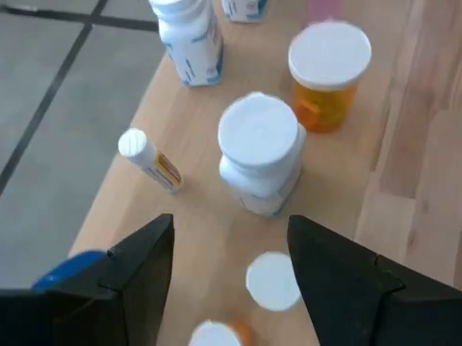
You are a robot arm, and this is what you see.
- Assuming grippers parked at each side edge of the image and the closer one picks things up, will the left gripper pick up the small white-capped bottle seen at (137, 149)?
a) yes
b) no
- a)
- If the image is read out row by row starting from the top, is the small white-capped bottle seen at (137, 149) reached before the white blue-labelled bottle seen at (191, 34)?
a) yes
b) no
- b)
